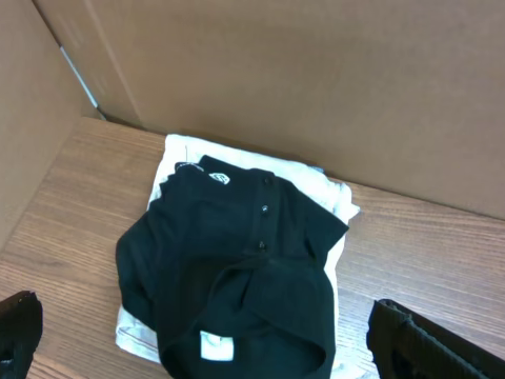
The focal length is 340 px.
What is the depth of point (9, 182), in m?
0.51
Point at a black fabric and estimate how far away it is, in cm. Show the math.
Location: (222, 252)
Endpoints: (116, 259), (327, 280)
Size in the image = √((327 - 116)² + (280 - 259)²) = 212 px
Actual size ≈ 23.2 cm
Depth = focal length · actual size / size in the image = 340 · 23.2 / 212 = 37.2 cm
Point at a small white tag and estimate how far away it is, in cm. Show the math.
Location: (215, 345)
Endpoints: (201, 345), (233, 345)
Size in the image = 233 - 201 = 32 px
Actual size ≈ 3.0 cm
Depth = focal length · actual size / size in the image = 340 · 3.0 / 32 = 31.9 cm
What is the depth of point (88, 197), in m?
0.56
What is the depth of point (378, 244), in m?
0.49
